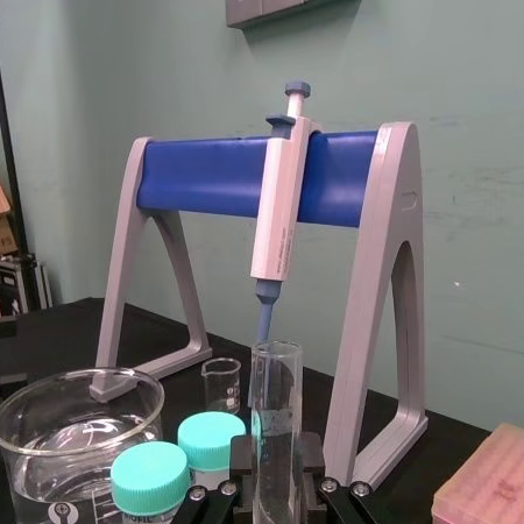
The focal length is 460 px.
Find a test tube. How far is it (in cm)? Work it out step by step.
Location: (275, 360)
Opposite edges: (253, 441), (297, 441)
Size in the image = 297 - 253 = 44 px
Actual size: about 1.5 cm
Depth = focal length * actual size / size in the image = 460 * 1.5 / 44 = 15.7 cm
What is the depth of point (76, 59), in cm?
126.9
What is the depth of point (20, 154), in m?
1.66
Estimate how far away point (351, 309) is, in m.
0.31
